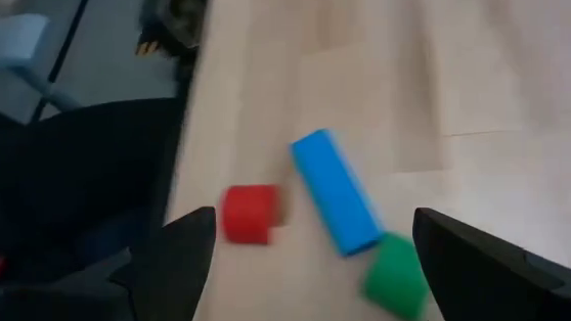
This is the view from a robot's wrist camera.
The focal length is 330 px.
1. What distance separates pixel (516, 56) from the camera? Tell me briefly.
That's 198 mm.
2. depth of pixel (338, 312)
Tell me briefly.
Roughly 176 mm from the viewpoint.
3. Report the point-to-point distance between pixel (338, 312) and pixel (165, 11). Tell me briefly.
It's about 241 mm.
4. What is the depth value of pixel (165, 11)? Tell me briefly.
251 mm or so.
